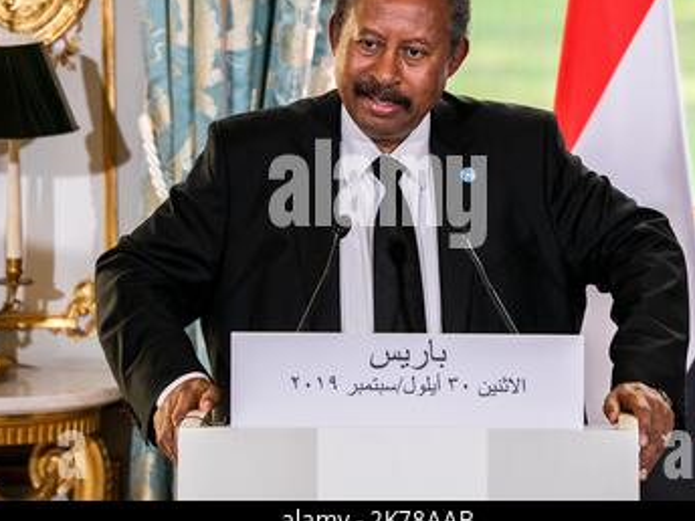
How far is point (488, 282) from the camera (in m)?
5.66
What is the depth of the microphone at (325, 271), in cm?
570.3
